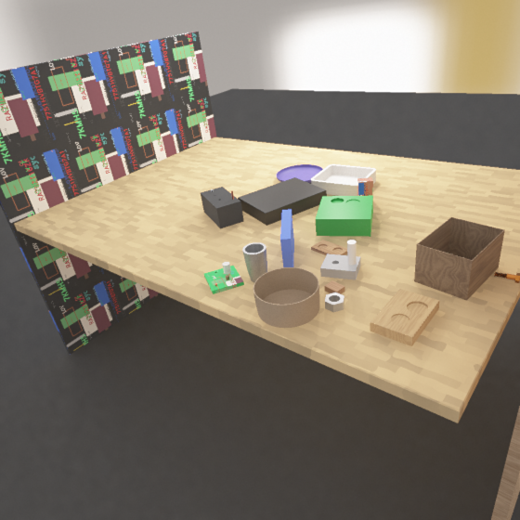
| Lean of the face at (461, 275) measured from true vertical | 0 degrees |
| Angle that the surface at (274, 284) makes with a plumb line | 2 degrees |
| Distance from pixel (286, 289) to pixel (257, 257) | 0.10 m |
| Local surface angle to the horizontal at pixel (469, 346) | 0 degrees |
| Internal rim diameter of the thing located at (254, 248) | 0.05 m |
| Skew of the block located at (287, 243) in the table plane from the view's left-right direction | 86 degrees |
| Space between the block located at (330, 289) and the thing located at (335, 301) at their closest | 0.01 m |
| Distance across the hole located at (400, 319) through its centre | 0.03 m |
